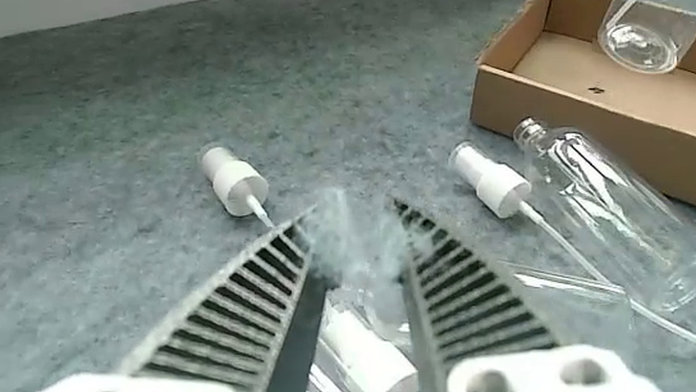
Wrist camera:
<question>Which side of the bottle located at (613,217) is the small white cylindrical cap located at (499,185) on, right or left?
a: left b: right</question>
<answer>a</answer>
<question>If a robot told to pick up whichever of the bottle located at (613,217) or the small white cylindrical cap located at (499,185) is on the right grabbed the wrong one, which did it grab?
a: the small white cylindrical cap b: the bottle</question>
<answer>a</answer>
